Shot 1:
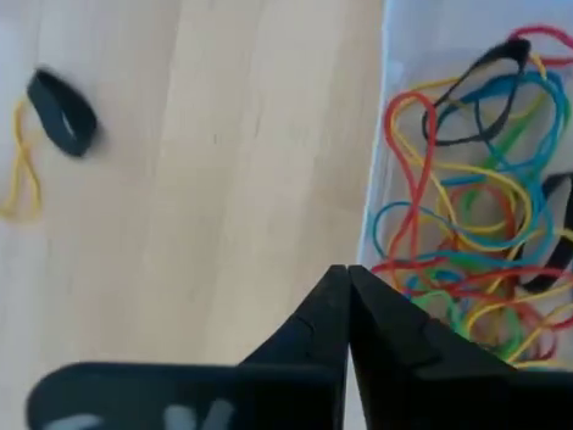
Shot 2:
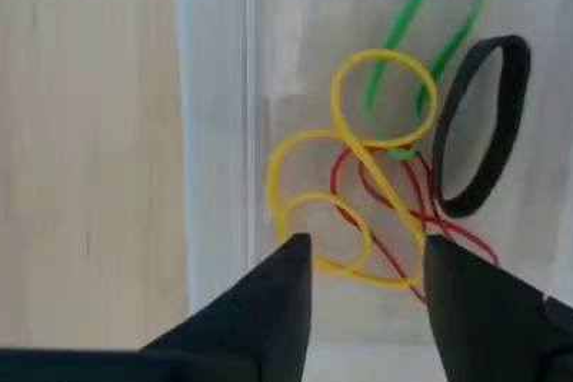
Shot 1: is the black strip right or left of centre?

left

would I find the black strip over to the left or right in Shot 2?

right

